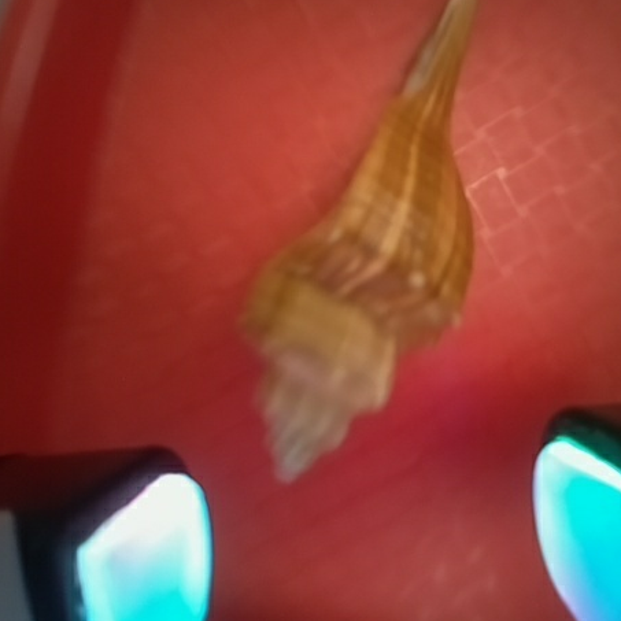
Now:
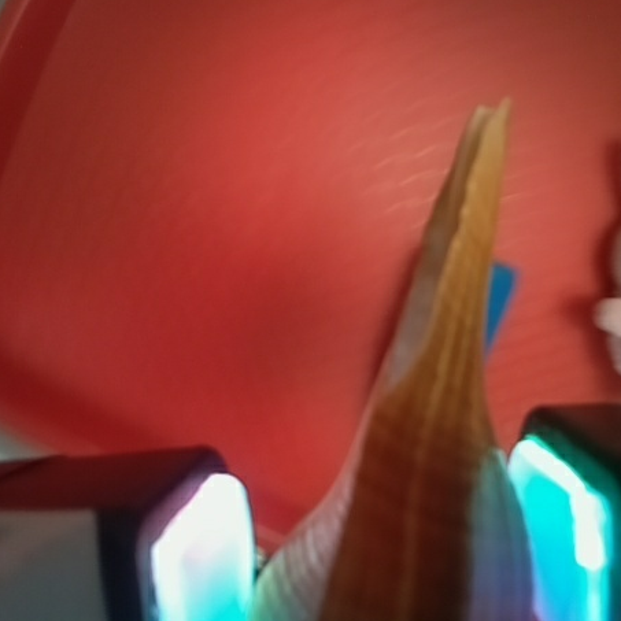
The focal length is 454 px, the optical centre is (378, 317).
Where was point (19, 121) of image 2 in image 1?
[97, 139]
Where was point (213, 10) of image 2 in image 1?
out of view
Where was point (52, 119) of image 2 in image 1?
[164, 123]
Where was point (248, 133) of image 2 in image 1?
[550, 69]
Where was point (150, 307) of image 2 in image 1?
[421, 440]
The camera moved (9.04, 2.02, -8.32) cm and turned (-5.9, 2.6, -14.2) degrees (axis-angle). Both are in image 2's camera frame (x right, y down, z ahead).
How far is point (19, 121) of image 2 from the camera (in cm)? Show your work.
Match in image 1: (97, 139)
Lens distortion: too large to triangulate
Depth by eye ≈ 15.9 cm
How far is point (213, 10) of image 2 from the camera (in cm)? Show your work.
Match in image 1: out of view, so can't triangulate
Depth by eye ≈ 15.6 cm
